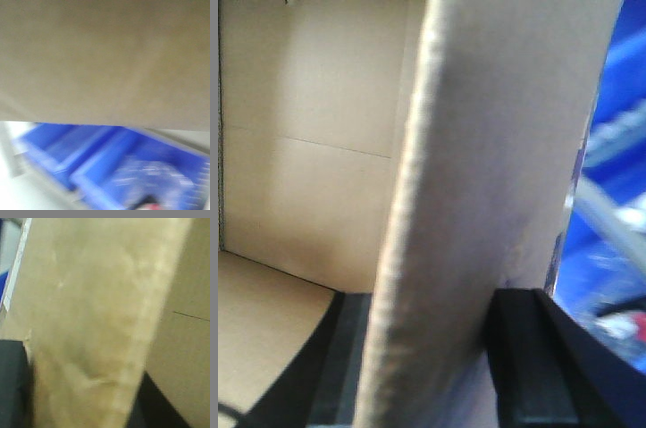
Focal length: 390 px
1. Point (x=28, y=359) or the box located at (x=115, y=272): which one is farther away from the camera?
Point (x=28, y=359)
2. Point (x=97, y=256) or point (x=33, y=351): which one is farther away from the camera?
Point (x=33, y=351)
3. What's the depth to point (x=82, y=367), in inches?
About 3.0 inches
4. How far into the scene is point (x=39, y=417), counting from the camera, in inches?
About 3.6 inches
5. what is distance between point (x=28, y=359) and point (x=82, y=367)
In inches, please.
About 1.5 inches
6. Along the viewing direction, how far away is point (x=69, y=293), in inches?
About 3.7 inches
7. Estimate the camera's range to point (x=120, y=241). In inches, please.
About 2.9 inches
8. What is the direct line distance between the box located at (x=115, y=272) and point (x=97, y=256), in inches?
About 0.4 inches
